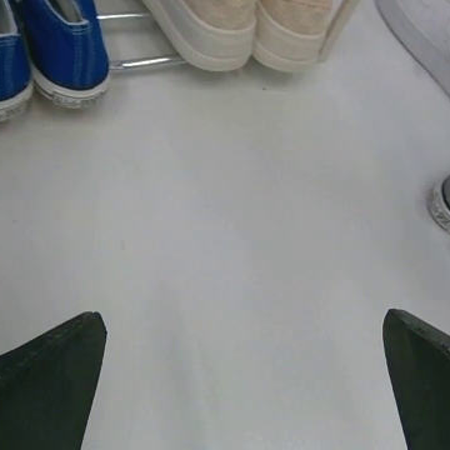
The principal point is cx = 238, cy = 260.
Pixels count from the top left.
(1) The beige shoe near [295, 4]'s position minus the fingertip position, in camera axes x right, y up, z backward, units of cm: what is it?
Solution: (5.3, 26.2, -31.0)
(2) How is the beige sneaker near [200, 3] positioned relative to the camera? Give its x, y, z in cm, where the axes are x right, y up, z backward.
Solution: (-3.4, 23.0, -43.3)
